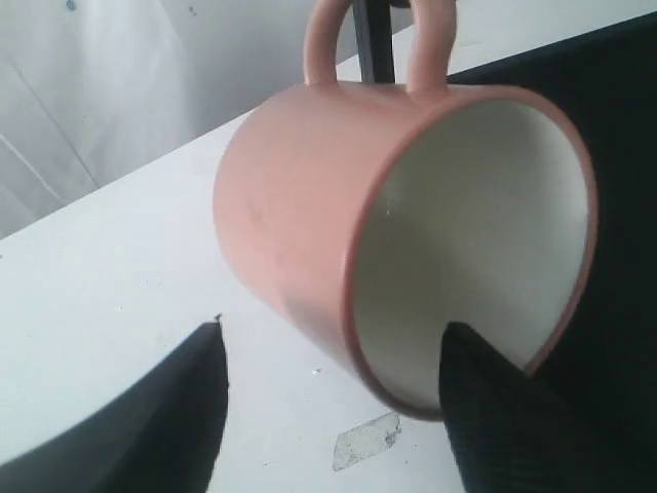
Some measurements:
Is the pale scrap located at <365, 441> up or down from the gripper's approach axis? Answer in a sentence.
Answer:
In the end effector's frame, the vertical direction toward the pale scrap located at <365, 441> is down.
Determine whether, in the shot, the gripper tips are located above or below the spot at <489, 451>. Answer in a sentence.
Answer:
The gripper tips appear above the spot at <489, 451> in the shot.
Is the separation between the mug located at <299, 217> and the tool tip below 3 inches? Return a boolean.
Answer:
True
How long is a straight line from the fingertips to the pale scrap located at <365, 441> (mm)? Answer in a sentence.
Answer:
The pale scrap located at <365, 441> sits 238 millimeters from the gripper's fingertips.
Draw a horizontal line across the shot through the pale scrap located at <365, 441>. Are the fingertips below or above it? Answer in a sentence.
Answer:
The fingertips appear above the pale scrap located at <365, 441> in the shot.
